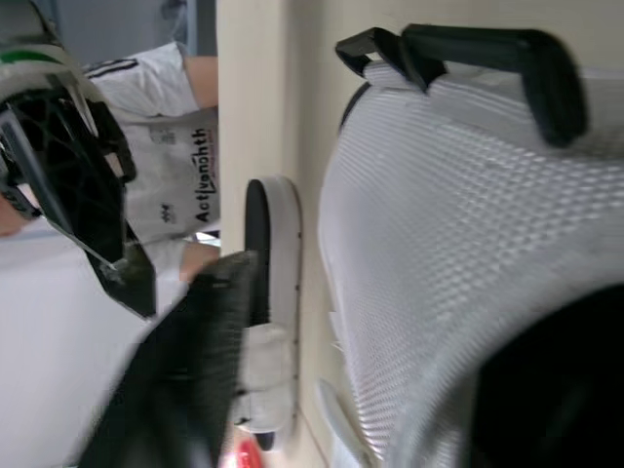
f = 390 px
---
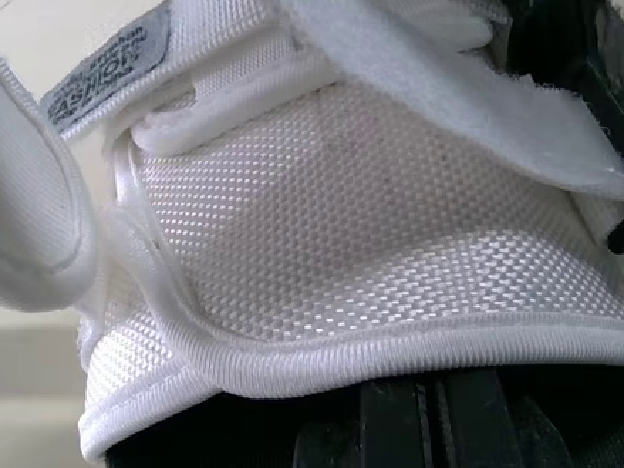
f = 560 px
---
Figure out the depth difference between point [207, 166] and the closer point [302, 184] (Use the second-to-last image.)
Depth difference is 550 millimeters.
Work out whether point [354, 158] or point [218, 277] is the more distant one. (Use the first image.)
It would be point [354, 158].
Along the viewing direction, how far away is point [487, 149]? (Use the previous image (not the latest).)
Somewhere near 74 millimeters.
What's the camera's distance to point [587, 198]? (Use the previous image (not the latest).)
Point [587, 198] sits about 64 millimeters away.
